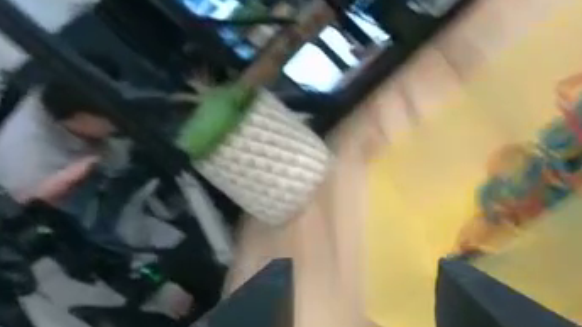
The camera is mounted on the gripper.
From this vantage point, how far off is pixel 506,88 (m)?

0.398

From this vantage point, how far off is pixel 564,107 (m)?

0.398

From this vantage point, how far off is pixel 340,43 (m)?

0.791

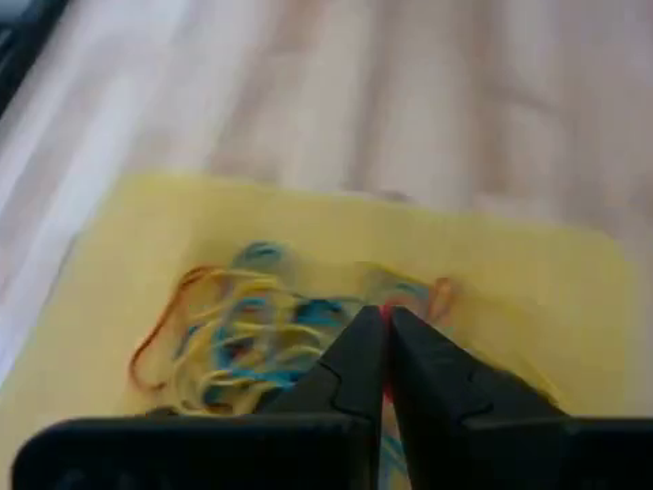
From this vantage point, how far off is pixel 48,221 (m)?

0.340

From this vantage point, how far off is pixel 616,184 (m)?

0.251

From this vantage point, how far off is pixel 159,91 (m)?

0.379

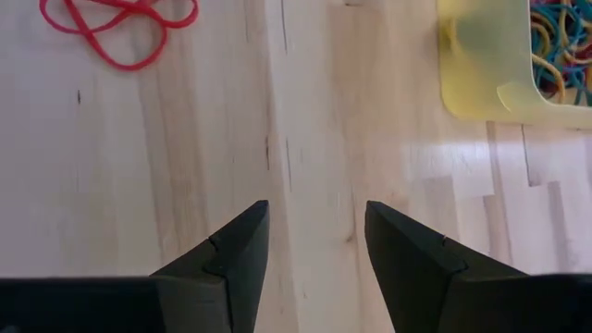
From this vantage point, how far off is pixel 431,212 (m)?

0.215

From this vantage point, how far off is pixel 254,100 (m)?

0.172

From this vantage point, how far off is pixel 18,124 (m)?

0.132

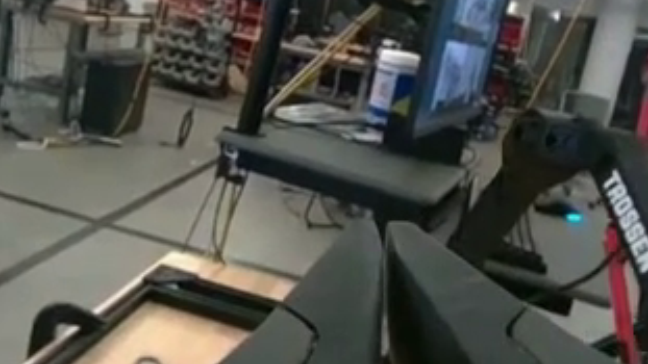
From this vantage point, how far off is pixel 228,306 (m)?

0.949

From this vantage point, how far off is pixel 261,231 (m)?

3.424

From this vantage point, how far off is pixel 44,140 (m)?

4.119

